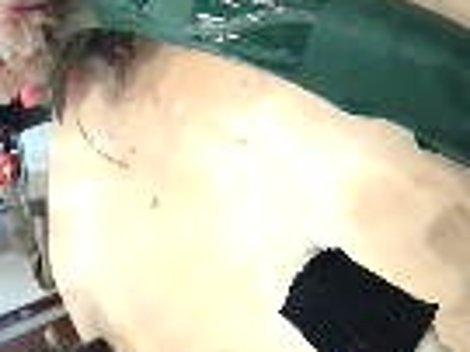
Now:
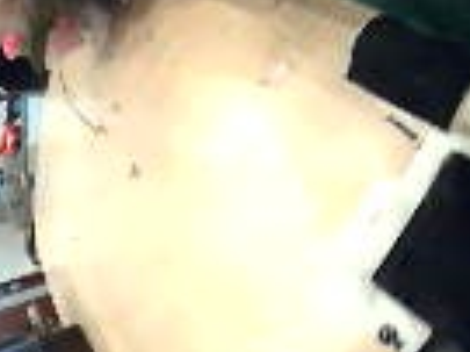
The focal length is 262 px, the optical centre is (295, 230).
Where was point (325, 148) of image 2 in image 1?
[299, 184]
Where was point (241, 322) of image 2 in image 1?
[253, 311]
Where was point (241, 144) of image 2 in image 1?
[242, 182]
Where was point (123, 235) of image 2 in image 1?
[150, 254]
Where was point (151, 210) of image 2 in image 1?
[175, 233]
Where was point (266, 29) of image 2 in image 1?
[251, 96]
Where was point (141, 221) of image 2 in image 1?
[166, 241]
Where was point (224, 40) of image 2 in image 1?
[221, 102]
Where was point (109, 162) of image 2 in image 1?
[131, 194]
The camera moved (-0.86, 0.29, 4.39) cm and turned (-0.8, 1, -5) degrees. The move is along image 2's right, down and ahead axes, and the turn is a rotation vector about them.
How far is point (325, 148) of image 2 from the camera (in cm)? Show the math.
In image 1: (299, 184)
Lens distortion: small
Without the rotation = (299, 184) rotated by (0.8, -1, 5) degrees = (299, 181)
Parallax in y = 181 - 148 = 33 px
Pixels from centre = 181 - 230 = -49 px
Depth = (focal length * move down - pixels from centre * move ahead) / parallax = (262 * 0.29 - (-49) * 4.39) / 33 = (75.98 - (-215.11)) / 33 = 291.09 / 33 = 8.8 cm
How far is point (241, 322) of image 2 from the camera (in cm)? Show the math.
In image 1: (253, 311)
Lens distortion: small
Without the rotation = (253, 311) rotated by (0.8, -1, 5) degrees = (242, 303)
Parallax in y = 303 - 322 = -19 px
Pixels from centre = 303 - 230 = 73 px
Depth = (focal length * move down - pixels from centre * move ahead) / parallax = (262 * 0.29 - 73 * 4.39) / (-19) = (75.98 - 320.47) / (-19) = -244.49 / (-19) = 12.9 cm
